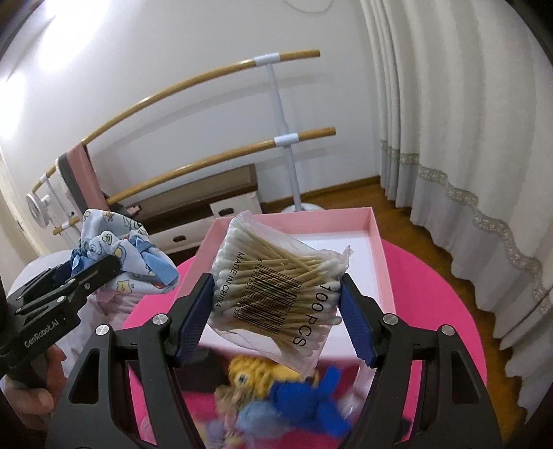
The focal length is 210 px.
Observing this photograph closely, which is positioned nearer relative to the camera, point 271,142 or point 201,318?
point 201,318

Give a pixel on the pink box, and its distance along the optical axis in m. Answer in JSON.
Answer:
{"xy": [376, 241], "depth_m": 0.303}

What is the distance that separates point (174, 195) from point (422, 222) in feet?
5.684

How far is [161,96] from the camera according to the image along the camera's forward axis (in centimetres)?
89.8

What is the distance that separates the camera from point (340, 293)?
0.107 m

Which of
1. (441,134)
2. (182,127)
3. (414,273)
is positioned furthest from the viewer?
(182,127)

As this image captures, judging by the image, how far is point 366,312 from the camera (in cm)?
7.8

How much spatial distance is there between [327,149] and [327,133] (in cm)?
47.3

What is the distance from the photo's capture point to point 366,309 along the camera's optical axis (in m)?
0.080

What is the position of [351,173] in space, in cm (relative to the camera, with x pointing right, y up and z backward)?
(67.2, 43.0, -172.7)

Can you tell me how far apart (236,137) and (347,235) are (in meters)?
1.265

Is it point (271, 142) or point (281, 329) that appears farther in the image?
point (271, 142)

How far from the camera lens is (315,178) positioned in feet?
5.603

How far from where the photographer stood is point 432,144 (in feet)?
2.799

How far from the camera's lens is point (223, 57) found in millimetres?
1034

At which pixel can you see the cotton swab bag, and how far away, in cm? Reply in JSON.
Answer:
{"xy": [276, 287], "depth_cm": 10.7}

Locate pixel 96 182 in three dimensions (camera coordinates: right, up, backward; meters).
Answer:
(-1.225, 0.279, -1.078)

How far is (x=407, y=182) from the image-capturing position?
1.229m

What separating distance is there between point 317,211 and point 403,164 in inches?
46.21
